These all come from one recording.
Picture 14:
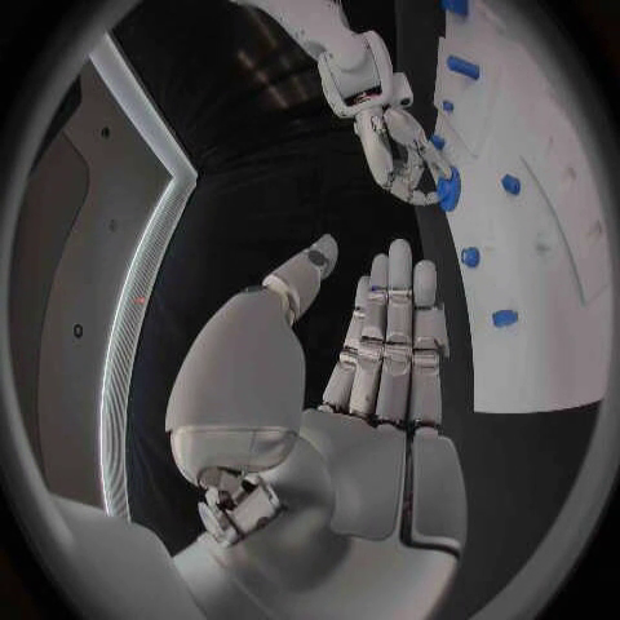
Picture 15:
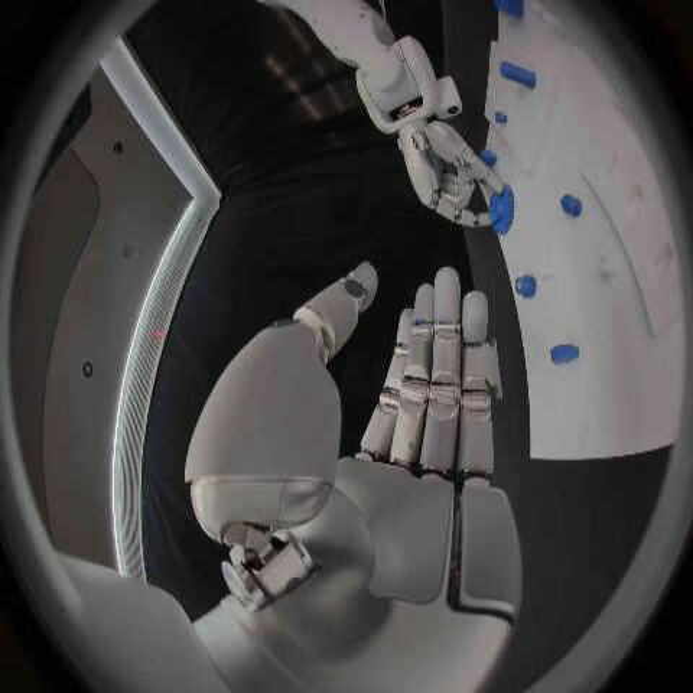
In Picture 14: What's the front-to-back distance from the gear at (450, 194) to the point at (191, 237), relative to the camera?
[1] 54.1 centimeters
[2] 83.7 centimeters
2
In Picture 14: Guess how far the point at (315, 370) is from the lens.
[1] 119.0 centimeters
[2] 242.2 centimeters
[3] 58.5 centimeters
3
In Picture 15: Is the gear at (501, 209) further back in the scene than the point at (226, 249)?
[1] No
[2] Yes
1
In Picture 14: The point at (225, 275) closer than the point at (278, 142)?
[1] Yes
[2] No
1
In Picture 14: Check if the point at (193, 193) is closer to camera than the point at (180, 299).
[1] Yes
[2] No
2
